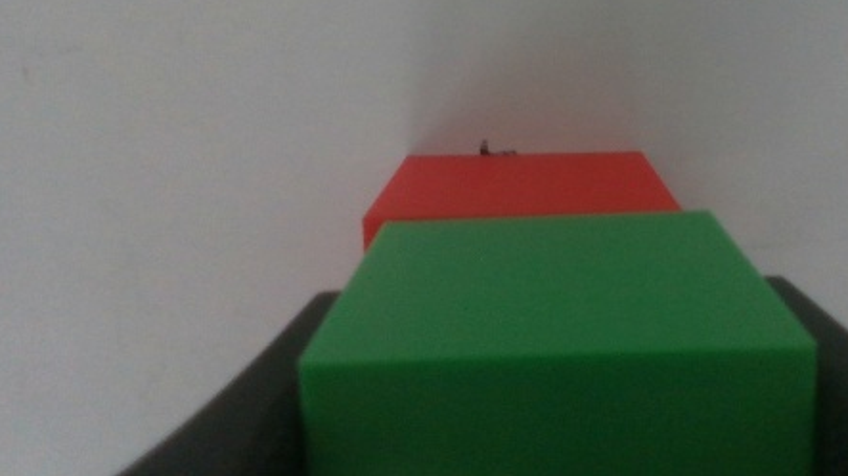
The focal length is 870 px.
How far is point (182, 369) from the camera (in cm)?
18.4
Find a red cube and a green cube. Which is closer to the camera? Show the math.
Red cube: pixel (517, 194), depth ≈ 15.5 cm
Green cube: pixel (561, 346), depth ≈ 9.0 cm
Comparison: 9.0 < 15.5
Answer: green cube
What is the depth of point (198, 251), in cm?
18.0
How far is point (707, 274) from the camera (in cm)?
11.5
